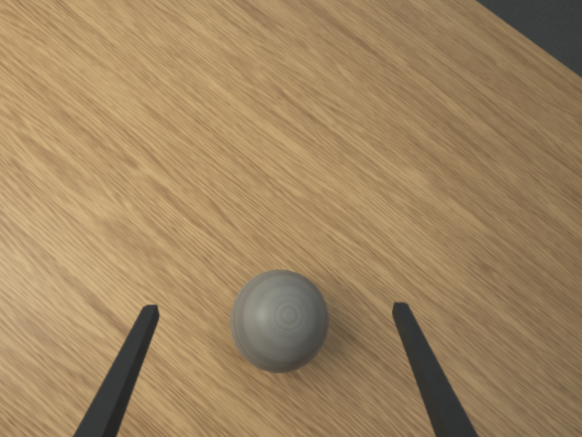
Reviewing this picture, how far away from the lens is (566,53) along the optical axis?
172.1 centimetres

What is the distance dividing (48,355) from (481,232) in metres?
0.363

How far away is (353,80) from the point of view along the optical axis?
1.222ft

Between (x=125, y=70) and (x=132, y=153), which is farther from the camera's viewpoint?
(x=125, y=70)

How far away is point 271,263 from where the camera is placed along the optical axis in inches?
11.42

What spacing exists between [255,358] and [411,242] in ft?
0.580

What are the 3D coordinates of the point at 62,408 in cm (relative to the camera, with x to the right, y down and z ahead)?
(-14.6, 12.2, 23.2)

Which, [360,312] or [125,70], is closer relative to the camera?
[360,312]

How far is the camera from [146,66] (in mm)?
330

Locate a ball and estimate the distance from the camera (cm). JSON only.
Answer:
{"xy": [279, 321], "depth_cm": 21.2}

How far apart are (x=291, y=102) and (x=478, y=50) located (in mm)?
252

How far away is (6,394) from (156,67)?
0.909 ft

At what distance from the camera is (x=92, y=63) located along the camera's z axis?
320 mm

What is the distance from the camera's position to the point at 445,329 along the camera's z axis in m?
0.300

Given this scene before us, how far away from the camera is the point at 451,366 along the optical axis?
290 mm

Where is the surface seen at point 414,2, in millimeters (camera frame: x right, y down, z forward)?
(151, -263, 433)

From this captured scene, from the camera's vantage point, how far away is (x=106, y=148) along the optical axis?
296 mm
